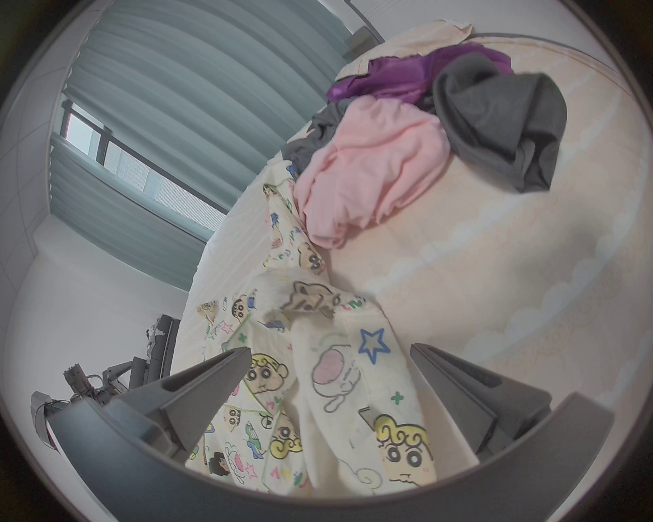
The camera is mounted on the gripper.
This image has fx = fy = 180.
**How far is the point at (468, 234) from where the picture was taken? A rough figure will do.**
11cm

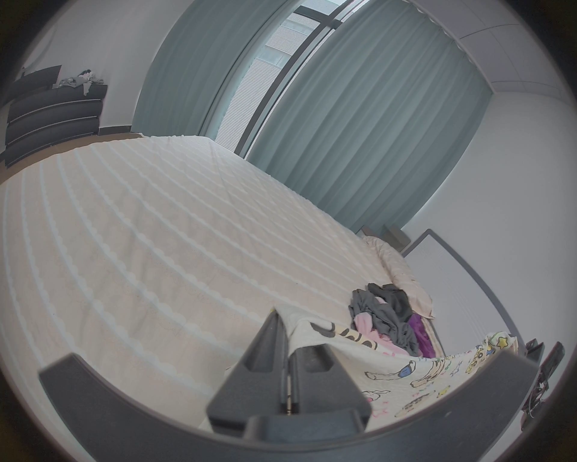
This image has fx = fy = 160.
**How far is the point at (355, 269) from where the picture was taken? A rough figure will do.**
69cm

